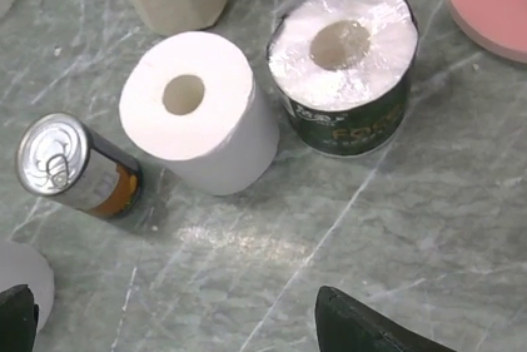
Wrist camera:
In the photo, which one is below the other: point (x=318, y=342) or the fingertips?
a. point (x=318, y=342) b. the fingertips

a

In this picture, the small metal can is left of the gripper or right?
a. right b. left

b

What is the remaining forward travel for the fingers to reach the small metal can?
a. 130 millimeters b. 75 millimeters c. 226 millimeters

c

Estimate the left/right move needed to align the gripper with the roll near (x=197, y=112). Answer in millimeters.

Right 8 millimeters.

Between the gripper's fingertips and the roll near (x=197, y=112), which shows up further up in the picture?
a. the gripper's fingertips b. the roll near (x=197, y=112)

b

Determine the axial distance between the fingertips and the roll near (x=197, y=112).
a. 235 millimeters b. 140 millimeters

a

